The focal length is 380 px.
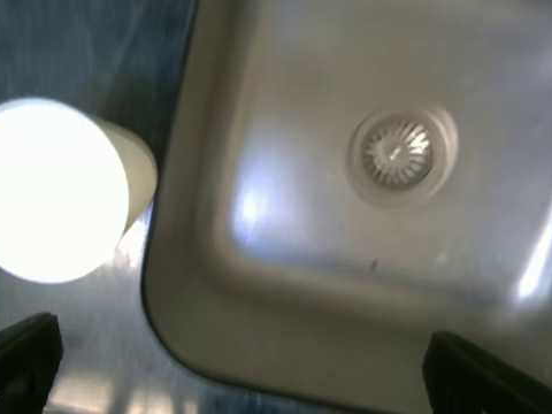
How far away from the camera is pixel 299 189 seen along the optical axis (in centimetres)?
25.3

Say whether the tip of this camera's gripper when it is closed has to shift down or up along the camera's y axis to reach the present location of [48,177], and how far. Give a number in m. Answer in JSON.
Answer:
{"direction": "up", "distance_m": 0.043}

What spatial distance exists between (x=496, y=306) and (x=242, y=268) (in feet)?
0.59

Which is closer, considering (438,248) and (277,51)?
(277,51)

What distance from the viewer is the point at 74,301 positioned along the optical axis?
0.25m

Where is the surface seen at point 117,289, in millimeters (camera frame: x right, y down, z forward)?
(-109, 57, 250)

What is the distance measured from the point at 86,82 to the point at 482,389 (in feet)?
0.81

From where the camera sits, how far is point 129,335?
0.26 metres

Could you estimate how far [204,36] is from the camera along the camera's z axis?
0.21 m

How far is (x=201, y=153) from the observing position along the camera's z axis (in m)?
0.24

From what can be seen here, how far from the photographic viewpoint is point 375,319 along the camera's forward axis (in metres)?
0.27

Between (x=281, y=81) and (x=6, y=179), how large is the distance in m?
0.17

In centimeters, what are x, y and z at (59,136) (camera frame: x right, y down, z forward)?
(-8.4, -2.7, 13.8)

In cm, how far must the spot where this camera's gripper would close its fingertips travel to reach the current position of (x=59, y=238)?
9.3

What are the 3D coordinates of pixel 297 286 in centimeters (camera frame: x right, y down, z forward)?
(1.4, 5.5, 26.2)

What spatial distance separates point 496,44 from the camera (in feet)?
0.82

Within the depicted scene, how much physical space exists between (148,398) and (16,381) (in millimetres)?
221

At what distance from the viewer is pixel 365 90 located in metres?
0.25

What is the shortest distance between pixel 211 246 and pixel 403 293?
0.14 meters

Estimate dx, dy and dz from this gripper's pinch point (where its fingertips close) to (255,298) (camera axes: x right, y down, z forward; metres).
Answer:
(-0.005, 0.031, 0.159)

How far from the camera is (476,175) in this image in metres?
0.26

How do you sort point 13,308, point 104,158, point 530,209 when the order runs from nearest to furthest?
point 104,158 < point 13,308 < point 530,209

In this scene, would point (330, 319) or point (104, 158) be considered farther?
point (330, 319)

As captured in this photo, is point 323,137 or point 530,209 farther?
point 530,209

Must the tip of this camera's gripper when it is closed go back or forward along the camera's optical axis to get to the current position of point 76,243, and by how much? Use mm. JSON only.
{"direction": "forward", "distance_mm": 47}

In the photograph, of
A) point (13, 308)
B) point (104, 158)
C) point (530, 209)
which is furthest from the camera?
point (530, 209)

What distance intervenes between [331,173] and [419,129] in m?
0.06
